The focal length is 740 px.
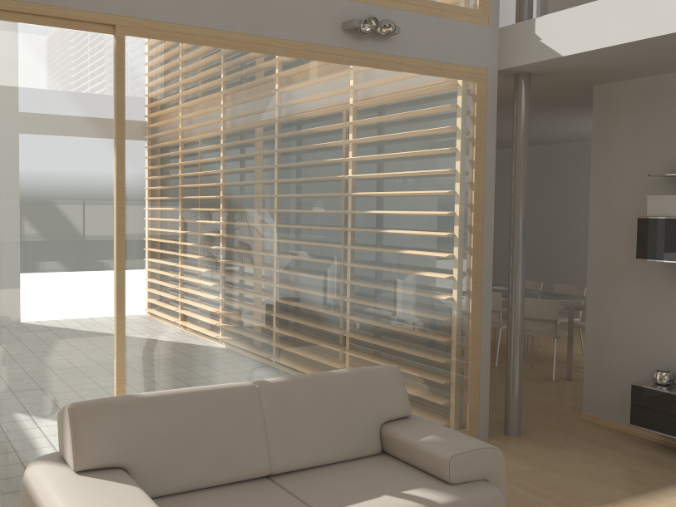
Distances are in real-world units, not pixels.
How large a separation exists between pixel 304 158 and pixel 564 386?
4101 millimetres

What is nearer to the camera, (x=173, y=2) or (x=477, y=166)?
(x=173, y=2)

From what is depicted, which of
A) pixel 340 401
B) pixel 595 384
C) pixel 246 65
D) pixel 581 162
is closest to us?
pixel 340 401

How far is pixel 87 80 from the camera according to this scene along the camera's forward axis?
3818 millimetres

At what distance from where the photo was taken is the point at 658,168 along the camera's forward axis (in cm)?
555

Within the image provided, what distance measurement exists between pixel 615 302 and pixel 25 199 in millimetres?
4403

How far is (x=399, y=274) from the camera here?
4.99 m

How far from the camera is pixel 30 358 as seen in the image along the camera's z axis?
3742 millimetres

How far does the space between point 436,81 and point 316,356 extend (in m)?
2.04

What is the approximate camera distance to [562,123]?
8556mm

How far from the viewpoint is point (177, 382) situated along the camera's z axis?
164 inches

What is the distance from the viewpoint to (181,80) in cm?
407

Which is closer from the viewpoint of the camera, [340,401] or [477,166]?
[340,401]

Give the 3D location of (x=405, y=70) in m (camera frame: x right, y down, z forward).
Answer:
(0.44, -1.22, 4.91)

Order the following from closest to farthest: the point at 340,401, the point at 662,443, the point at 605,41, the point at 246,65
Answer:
1. the point at 340,401
2. the point at 246,65
3. the point at 605,41
4. the point at 662,443

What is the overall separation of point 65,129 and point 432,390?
2.99 m

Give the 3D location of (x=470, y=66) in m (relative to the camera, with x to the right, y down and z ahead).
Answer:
(0.93, -1.32, 5.22)

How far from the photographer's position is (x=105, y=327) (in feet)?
12.9

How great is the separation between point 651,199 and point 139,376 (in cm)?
368

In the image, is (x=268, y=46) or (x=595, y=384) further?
(x=595, y=384)

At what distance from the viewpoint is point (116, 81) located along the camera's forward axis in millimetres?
3875

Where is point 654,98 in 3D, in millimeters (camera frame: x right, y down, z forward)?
(2338, -1147, 5561)

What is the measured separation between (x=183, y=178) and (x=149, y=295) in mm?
683
